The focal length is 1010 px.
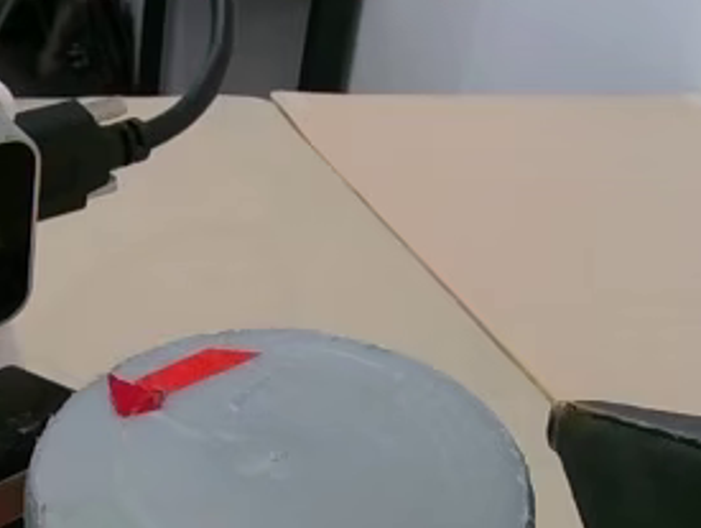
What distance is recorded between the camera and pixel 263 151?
0.63 m

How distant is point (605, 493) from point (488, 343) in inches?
14.79

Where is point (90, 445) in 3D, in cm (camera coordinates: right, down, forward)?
(-2.6, 1.8, 9.8)

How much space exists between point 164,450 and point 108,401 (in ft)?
0.04

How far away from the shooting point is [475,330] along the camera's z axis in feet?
1.57

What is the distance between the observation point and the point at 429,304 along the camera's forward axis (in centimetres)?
49.4

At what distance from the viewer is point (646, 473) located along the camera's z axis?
0.298ft

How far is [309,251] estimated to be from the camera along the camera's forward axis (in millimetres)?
523

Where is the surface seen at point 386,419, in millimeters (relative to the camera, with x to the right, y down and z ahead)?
(3, 16, 105)

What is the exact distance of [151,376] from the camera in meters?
0.11

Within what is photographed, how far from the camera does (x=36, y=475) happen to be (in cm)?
9.6

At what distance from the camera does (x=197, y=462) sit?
0.10m

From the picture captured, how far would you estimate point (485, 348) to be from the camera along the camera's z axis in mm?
465

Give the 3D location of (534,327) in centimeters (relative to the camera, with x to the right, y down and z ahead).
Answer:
(8.3, 3.0, 48.3)
